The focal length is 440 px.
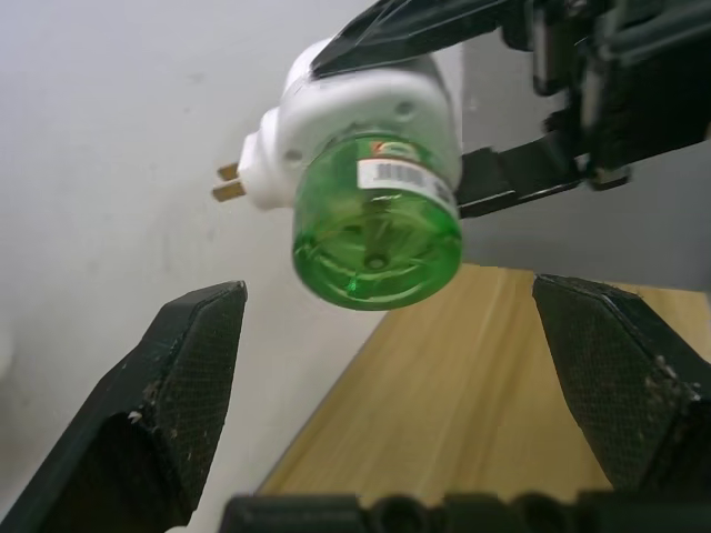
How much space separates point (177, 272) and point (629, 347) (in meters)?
0.196

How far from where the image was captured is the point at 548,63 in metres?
0.134

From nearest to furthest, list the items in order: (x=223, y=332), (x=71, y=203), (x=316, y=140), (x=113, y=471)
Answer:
(x=113, y=471)
(x=223, y=332)
(x=316, y=140)
(x=71, y=203)

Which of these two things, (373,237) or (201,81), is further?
(201,81)

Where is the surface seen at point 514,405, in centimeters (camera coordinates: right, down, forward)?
(12.7, 11.1, 34.4)

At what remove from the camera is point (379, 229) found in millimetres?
102

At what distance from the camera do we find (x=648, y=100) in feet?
0.343

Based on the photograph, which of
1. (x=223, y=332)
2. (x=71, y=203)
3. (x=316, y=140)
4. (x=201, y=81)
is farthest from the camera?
(x=201, y=81)

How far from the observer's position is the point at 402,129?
118 mm

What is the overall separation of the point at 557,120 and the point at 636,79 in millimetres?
49

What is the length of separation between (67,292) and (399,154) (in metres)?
0.140

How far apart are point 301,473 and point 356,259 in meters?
0.257

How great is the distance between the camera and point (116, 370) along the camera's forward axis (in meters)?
0.067

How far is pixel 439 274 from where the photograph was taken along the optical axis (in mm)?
112

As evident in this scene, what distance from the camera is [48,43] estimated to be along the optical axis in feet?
0.501

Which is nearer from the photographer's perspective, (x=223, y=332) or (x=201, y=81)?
(x=223, y=332)

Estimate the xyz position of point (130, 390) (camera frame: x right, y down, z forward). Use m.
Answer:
(-0.032, 0.018, 0.062)

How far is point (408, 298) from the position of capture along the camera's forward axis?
0.379ft

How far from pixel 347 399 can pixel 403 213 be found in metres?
0.307

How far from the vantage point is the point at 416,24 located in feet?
0.356

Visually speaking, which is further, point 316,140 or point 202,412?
point 316,140

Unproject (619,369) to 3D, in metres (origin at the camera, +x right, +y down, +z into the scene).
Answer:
(0.045, 0.017, 0.073)

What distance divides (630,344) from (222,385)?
7.2 cm
